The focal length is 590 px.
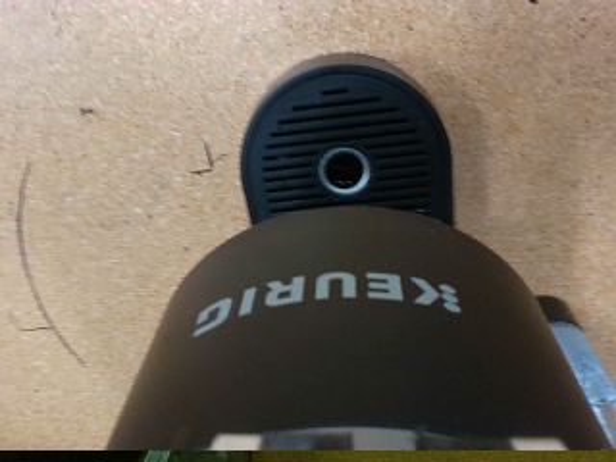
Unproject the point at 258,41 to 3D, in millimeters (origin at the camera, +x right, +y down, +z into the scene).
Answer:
(-33, -105, 328)

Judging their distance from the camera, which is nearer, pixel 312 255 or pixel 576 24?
pixel 312 255

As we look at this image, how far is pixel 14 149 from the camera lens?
0.36m

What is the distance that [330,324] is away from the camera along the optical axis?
0.11m

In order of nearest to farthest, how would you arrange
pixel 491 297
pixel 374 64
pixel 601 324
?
pixel 491 297 → pixel 374 64 → pixel 601 324

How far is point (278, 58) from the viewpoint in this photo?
0.33 m

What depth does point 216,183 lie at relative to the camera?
368mm

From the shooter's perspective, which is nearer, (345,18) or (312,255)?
(312,255)

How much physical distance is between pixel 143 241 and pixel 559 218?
0.27m

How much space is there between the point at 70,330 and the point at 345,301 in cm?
36.4

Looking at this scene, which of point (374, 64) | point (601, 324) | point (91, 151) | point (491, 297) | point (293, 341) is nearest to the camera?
point (293, 341)

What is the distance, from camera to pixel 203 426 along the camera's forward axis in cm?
9.6

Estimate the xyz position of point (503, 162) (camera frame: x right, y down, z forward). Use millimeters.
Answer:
(112, -41, 356)

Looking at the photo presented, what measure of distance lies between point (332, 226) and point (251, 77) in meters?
0.22

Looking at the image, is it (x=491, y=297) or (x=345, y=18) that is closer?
(x=491, y=297)

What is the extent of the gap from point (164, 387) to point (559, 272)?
0.33 metres

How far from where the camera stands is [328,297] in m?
0.12

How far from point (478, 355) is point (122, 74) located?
11.55 inches

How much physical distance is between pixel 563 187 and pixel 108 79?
278 millimetres

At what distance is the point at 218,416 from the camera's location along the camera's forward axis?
9.7cm

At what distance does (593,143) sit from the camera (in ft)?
1.14

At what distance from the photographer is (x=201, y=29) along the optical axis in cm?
32.6

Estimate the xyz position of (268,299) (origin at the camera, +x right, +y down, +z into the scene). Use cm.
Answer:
(-1.0, 1.4, 12.2)
